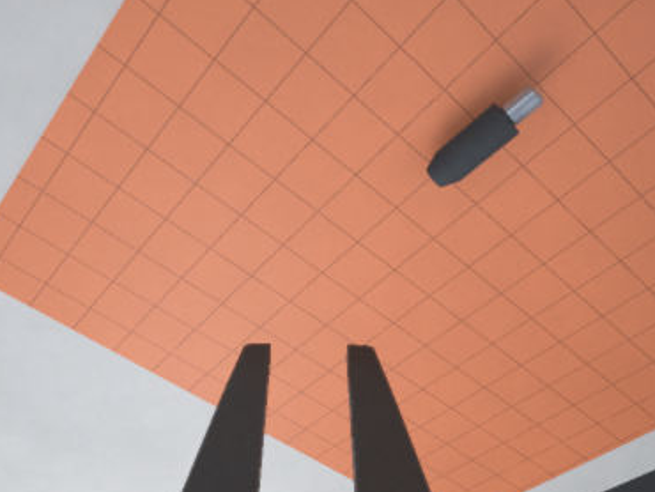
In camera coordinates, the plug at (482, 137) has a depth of 215 millimeters.
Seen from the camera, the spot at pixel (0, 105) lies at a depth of 222 millimeters.
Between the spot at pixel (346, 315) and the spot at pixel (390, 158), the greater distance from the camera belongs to the spot at pixel (346, 315).
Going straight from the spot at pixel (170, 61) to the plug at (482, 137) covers 120 millimeters.
